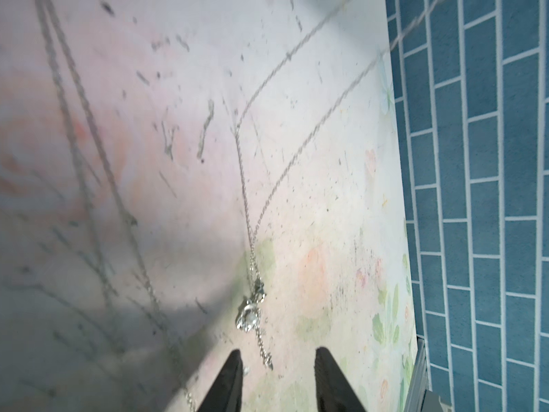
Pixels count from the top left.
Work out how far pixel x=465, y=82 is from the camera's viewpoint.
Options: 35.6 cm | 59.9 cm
35.6 cm
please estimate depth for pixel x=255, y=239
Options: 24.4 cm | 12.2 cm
12.2 cm
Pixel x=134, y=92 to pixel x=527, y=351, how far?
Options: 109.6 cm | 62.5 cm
62.5 cm
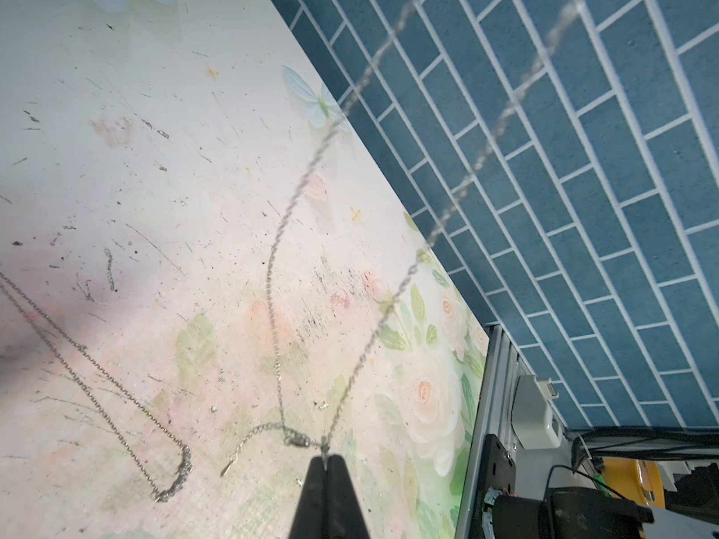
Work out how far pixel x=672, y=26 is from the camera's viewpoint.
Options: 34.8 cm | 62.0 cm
34.8 cm
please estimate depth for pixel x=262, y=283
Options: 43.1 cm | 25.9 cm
25.9 cm
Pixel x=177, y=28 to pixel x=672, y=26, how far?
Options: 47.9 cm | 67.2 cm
47.9 cm
